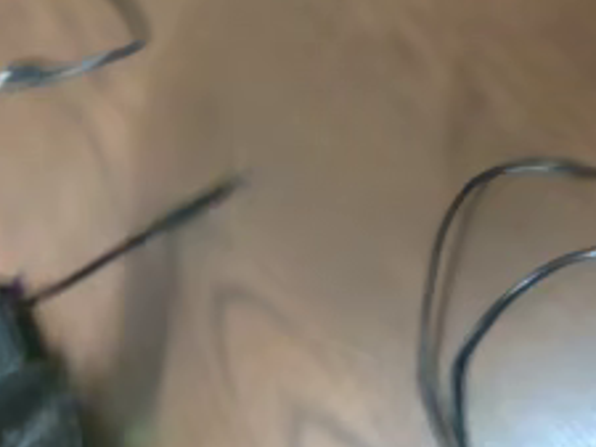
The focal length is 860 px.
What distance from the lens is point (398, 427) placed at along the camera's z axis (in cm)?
49.0

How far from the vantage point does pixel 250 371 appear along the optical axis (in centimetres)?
58.8

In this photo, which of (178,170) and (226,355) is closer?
(226,355)

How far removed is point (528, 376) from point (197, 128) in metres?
0.351

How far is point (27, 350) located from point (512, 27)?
496 millimetres

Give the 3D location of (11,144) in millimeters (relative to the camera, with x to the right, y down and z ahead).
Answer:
(-275, -81, 905)

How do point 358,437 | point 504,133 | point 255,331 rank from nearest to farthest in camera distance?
point 504,133, point 358,437, point 255,331

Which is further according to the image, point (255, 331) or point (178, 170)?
point (178, 170)

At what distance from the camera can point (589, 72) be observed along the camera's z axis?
1.426 feet

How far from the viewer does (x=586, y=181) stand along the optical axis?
42.6 cm

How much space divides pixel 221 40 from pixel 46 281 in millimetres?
271

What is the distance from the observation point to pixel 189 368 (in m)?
0.636

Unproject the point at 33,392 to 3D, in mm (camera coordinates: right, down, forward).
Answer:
(-27, 17, 99)

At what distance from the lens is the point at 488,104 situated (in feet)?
1.580

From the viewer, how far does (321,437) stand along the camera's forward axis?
1.742 feet

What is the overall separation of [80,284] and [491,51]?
42.4cm

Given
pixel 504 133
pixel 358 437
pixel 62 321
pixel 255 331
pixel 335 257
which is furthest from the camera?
pixel 62 321

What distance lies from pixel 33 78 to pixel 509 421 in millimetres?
644

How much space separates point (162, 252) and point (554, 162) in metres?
0.343

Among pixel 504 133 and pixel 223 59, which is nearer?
pixel 504 133

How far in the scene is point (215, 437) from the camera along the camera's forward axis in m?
0.602

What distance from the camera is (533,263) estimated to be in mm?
442

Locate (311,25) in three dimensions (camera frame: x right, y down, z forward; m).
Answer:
(0.011, -0.141, 0.610)
